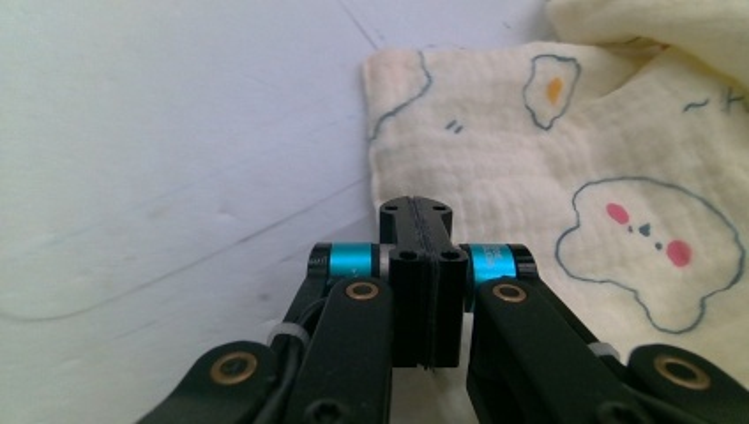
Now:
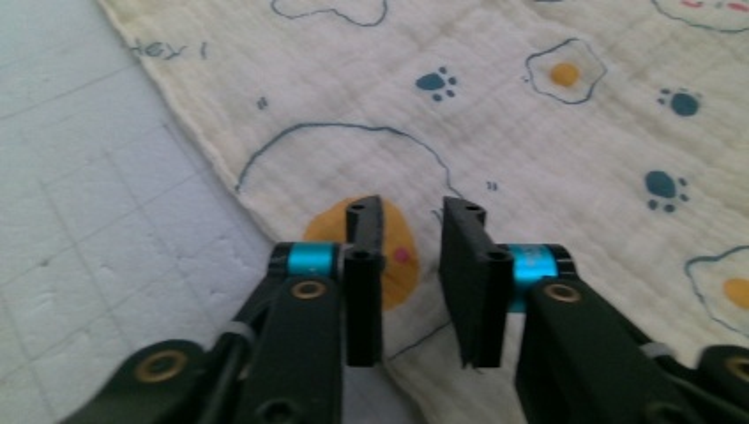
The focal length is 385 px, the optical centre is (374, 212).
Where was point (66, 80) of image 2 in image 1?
[153, 260]
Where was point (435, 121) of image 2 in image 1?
hidden
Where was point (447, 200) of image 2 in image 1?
on the gripper
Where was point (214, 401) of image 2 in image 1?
on the gripper
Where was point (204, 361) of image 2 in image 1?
on the gripper
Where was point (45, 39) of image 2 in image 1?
[135, 191]
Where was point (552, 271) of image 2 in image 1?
on the gripper
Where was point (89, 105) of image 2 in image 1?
[176, 304]
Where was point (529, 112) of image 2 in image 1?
hidden
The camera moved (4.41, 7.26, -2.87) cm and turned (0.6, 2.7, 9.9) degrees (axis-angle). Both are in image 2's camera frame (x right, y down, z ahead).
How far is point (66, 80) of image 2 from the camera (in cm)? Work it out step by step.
Same point in image 1: (153, 260)
Lens distortion: small
Without the rotation = (153, 260) rotated by (-0.6, -2.7, -9.9) degrees = (140, 306)
Disparity in y = 306 - 80 = 226 px
Pixels from centre = 306 - 212 = 94 px
Depth = (focal length * move down - pixels from centre * move ahead) / disparity = (385 * 7.26 - 94 * (-2.87)) / 226 = (2795.1 - (-269.78)) / 226 = 3064.88 / 226 = 13.6 cm
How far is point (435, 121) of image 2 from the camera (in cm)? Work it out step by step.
Same point in image 1: hidden, so can't triangulate
Depth by eye: about 13.9 cm
